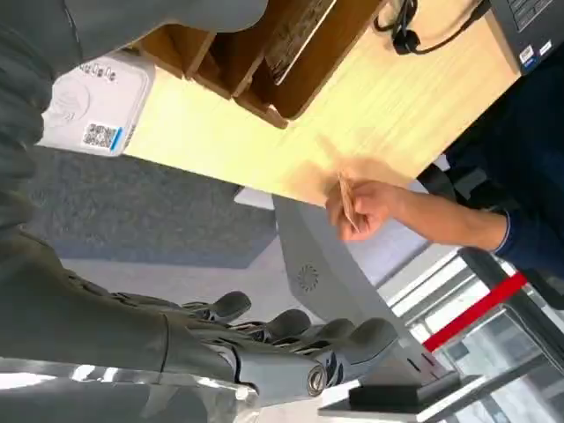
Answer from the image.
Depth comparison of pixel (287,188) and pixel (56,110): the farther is pixel (287,188).
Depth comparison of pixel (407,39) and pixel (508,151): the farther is pixel (508,151).
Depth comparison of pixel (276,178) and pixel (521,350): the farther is pixel (521,350).
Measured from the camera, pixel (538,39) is four hundred seventy millimetres away.
